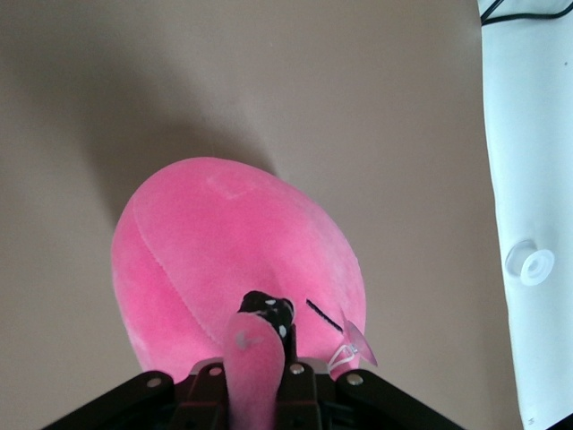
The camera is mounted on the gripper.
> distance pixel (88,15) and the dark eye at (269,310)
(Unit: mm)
Somewhere around 276 mm.
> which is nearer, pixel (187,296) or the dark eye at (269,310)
The closer one is the dark eye at (269,310).
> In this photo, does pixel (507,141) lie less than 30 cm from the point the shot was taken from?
no
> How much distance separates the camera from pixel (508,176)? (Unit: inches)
It's about 17.4 in away.
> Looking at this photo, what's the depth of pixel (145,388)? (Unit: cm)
That's 10.6 cm.
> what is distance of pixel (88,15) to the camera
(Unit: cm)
Looks like 27.6 cm.
